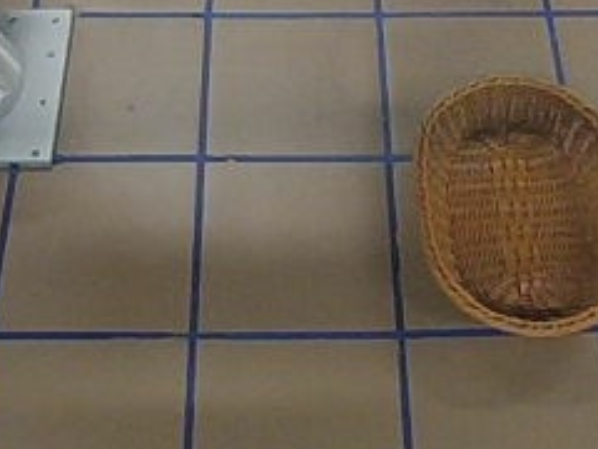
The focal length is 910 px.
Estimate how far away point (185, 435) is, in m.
1.004
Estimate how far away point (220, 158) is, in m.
1.182
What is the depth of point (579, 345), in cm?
105.3
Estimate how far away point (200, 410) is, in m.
1.018
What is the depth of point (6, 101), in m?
1.196
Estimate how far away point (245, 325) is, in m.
1.069
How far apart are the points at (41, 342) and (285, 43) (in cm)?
52.1
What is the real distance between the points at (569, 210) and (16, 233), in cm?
68.1
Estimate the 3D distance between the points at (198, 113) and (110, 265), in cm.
24.2
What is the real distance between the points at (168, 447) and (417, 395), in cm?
28.2
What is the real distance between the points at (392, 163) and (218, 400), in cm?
37.8
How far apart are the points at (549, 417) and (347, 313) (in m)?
0.253
